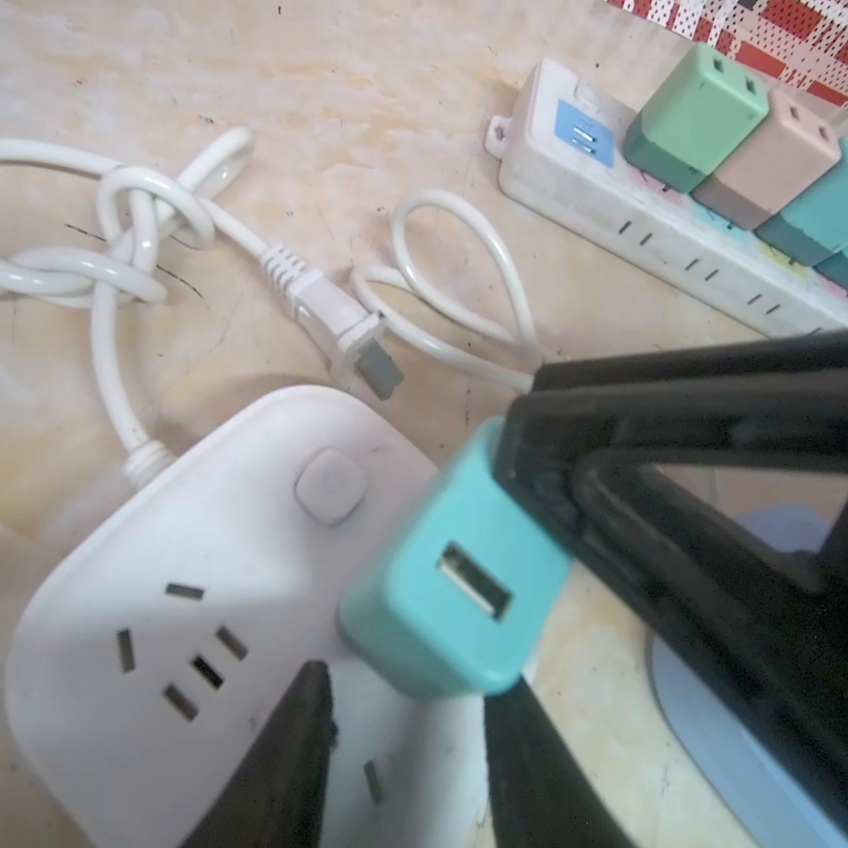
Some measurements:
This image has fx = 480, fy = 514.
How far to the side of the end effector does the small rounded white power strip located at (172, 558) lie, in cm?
left 5.0 cm
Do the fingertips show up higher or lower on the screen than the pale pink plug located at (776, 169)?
lower
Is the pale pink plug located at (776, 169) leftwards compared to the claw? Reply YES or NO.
NO
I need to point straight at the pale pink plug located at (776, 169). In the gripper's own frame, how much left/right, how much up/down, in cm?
right 17.6 cm, then up 8.5 cm
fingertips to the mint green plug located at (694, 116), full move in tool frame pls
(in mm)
right 131 mm, then up 105 mm, then forward 187 mm
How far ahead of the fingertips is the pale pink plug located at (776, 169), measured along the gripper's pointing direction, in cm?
18.9 cm
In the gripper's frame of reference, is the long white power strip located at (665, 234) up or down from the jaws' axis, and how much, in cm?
up 5.7 cm
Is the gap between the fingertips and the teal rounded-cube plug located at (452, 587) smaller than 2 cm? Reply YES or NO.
NO
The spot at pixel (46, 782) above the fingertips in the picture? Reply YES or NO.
NO
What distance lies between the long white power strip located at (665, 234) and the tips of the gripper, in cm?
23.8 cm
